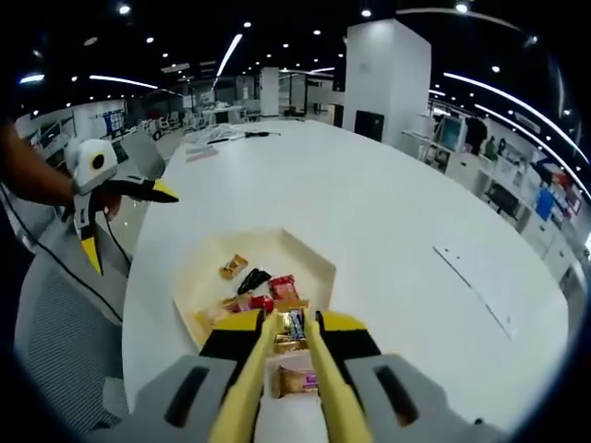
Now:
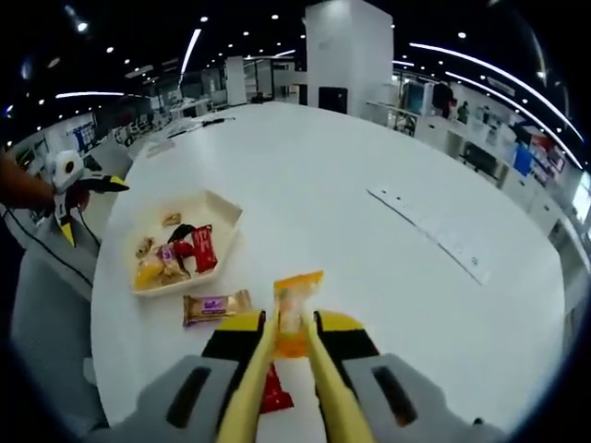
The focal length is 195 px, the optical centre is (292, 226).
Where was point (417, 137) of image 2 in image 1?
[448, 173]
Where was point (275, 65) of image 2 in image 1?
[309, 81]
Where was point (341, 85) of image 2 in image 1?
[378, 111]
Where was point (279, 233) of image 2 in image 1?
[366, 291]
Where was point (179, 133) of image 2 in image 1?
[220, 140]
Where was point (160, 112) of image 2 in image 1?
[192, 111]
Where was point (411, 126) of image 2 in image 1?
[441, 160]
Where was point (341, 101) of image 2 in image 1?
[377, 128]
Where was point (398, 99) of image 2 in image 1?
[433, 132]
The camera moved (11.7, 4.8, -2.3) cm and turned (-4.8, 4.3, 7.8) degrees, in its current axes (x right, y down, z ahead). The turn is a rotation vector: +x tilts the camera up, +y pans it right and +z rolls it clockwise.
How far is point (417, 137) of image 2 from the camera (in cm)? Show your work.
In image 1: (448, 173)
Lens distortion: too large to triangulate
Estimated depth: about 165.6 cm
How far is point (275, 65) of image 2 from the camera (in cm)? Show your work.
In image 1: (309, 81)
Lens distortion: too large to triangulate
Estimated depth: about 449.8 cm
